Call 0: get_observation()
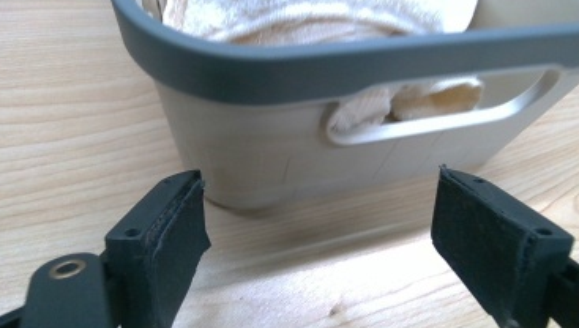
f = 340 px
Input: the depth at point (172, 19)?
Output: Roughly 13.3 cm.
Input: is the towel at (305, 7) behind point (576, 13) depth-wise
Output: No
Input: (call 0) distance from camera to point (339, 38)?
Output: Its depth is about 10.9 cm.
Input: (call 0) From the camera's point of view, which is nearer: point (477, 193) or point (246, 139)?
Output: I'd say point (477, 193).
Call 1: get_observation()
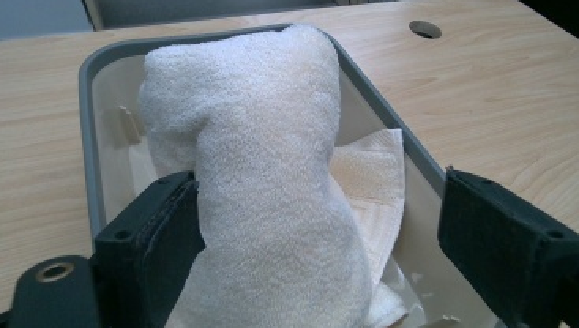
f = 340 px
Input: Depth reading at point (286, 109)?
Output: The depth is 15.3 cm.
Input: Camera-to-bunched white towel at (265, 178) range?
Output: The bunched white towel at (265, 178) sits about 14.3 cm away.
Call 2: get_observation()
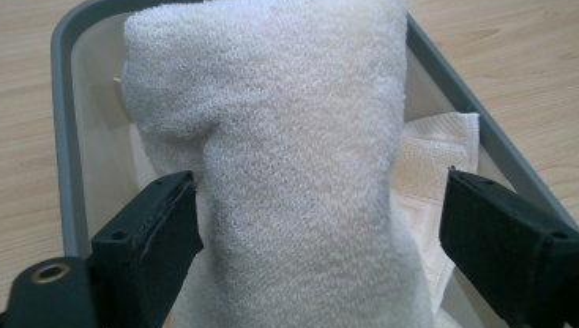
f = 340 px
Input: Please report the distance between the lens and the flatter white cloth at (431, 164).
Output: Somewhere near 19.0 cm.
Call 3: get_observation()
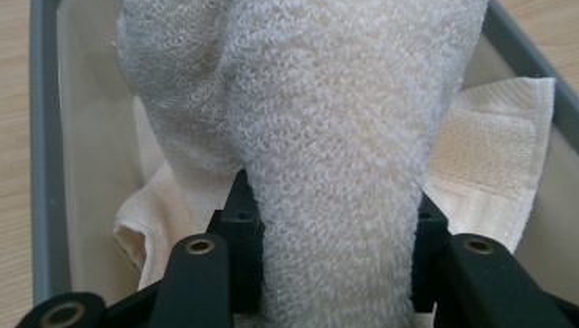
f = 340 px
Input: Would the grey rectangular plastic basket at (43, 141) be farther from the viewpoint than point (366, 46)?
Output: Yes
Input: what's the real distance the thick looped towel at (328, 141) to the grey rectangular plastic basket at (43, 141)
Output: Straight line: 10.0 cm.
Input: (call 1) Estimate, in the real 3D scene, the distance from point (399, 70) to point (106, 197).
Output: roughly 37.2 cm
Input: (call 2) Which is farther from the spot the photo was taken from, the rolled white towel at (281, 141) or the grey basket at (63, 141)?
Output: Probably the grey basket.
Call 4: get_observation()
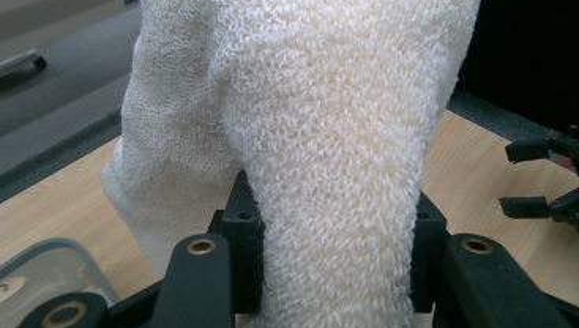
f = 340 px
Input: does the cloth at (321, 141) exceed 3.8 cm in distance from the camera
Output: Yes
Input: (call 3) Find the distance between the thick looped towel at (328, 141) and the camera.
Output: Looks like 7.3 cm.
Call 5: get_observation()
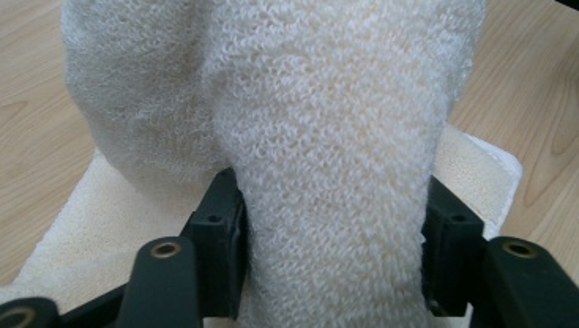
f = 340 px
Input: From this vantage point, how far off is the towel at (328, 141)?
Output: The camera is 7.2 cm from the towel at (328, 141).
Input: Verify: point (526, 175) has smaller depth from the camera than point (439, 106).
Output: No
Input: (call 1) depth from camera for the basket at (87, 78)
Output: Roughly 22.7 cm from the viewpoint.
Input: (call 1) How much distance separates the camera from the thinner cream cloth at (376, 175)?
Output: About 24.4 cm.
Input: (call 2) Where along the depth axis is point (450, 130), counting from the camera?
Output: 17.9 cm, roughly.
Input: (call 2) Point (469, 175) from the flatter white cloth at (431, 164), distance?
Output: Roughly 10.2 cm.
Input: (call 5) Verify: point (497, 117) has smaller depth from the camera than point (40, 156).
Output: No
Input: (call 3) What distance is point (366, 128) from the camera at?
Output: Around 7.3 cm.
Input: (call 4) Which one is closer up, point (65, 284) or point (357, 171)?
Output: Going with point (357, 171).
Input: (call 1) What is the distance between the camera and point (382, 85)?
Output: About 41.1 cm.
